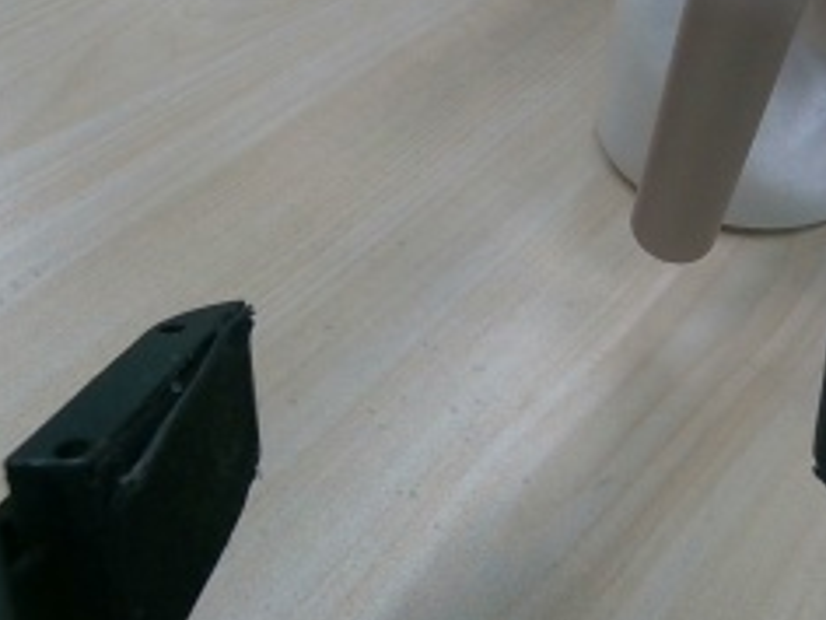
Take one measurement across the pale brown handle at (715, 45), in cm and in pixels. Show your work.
True span ≈ 1.8 cm
Edges: (679, 29), (779, 73)
Span in pixels = √((779 − 679)² + (73 − 29)²) = 109 px
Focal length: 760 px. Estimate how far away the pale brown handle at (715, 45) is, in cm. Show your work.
Distance from the camera = focal length × true span / span in pixels = 760 × 1.8 / 109 = 12.6 cm
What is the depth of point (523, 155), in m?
0.213
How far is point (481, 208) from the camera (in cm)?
20.0
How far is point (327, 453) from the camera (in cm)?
15.7
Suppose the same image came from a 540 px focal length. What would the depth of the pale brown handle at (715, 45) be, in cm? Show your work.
Distance from the camera = focal length × true span / span in pixels = 540 × 1.8 / 109 = 8.9 cm
